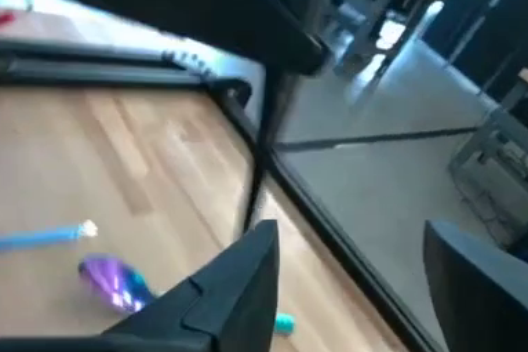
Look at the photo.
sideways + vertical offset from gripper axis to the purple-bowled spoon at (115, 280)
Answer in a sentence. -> Shift 0.175 m left and 0.158 m down.
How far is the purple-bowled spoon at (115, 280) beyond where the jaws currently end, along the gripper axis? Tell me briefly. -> Approximately 0.209 m.
